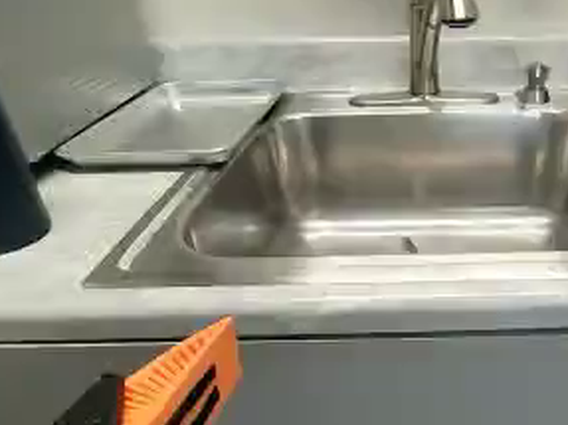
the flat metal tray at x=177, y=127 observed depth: 82.0 centimeters
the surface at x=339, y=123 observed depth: 81.8 centimeters
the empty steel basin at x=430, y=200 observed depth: 82.7 centimeters
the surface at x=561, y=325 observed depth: 36.8 centimeters
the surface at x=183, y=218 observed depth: 58.0 centimeters
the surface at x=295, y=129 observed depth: 83.4 centimeters
